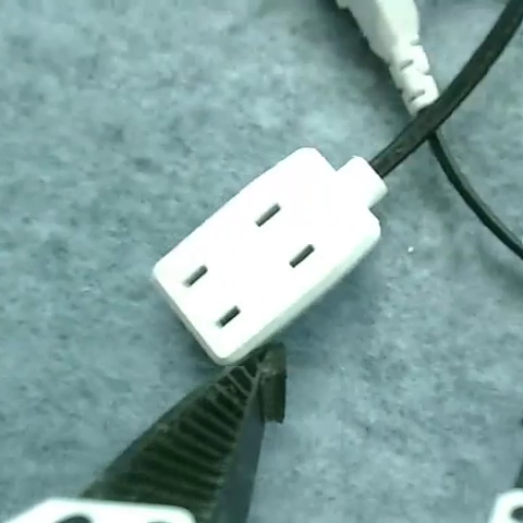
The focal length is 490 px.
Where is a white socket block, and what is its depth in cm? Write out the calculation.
Pixel: (296, 229)
Edge pixels: (184, 324), (371, 167)
Span in the image = √((371 - 184)² + (324 - 167)²) = 244 px
Actual span ≈ 5.4 cm
Distance = focal length × actual span / span in the image = 490 × 5.4 / 244 = 10.8 cm
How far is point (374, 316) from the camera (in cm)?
12.9
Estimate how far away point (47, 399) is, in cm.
13.0
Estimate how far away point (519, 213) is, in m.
0.128
